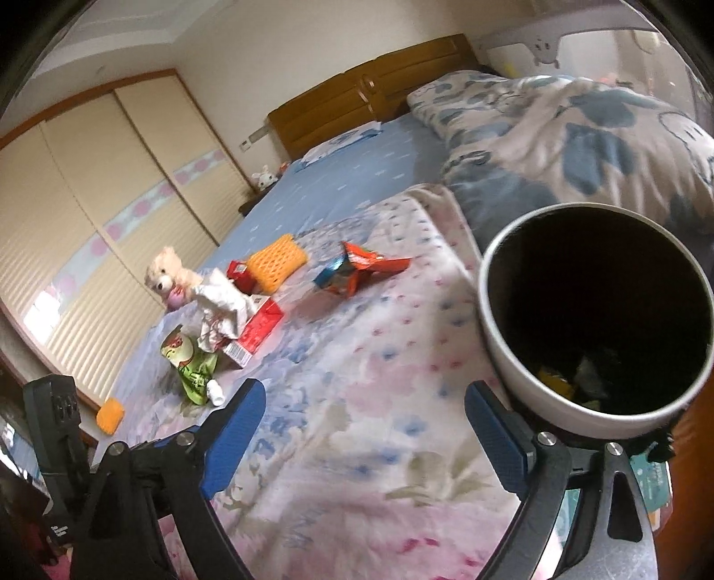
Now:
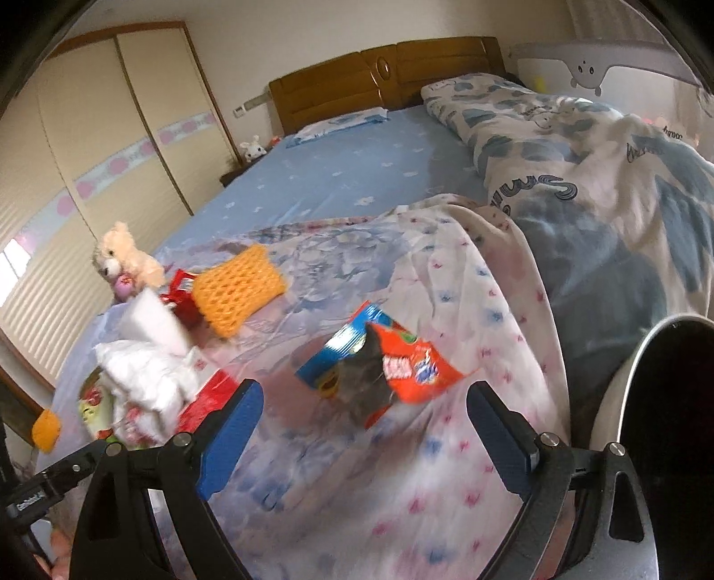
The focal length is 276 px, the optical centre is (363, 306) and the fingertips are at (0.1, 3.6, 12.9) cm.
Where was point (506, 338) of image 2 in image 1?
[430, 248]
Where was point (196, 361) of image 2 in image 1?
[254, 299]
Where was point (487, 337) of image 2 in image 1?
[419, 250]
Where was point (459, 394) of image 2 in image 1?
[400, 276]
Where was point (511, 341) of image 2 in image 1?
[433, 248]
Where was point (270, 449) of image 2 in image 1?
[300, 332]
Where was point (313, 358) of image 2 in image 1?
[321, 273]
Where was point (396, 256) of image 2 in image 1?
[372, 226]
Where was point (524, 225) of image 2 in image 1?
[453, 188]
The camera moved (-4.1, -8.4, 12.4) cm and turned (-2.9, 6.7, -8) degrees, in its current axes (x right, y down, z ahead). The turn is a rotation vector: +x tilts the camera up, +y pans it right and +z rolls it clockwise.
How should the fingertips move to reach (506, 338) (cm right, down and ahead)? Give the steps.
In image 1: (430, 248)
Lens distortion: too large to triangulate
Depth ≈ 15.0 cm
Right of the camera ≈ 8.7 cm
Down from the camera ≈ 2.0 cm
From the fingertips = (right, down, depth) − fingertips = (8.7, 2.0, 15.0) − (0.1, 3.6, 12.9) = (8.6, -1.6, 2.1) cm
Is that point where the fingertips would close? no
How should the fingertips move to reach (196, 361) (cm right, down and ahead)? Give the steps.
In image 1: (254, 299)
Lens distortion: too large to triangulate
Depth ≈ 17.5 cm
Right of the camera ≈ -12.4 cm
Down from the camera ≈ 4.1 cm
From the fingertips = (right, down, depth) − fingertips = (-12.4, 4.1, 17.5) − (0.1, 3.6, 12.9) = (-12.5, 0.5, 4.6) cm
Is that point where the fingertips would close? no
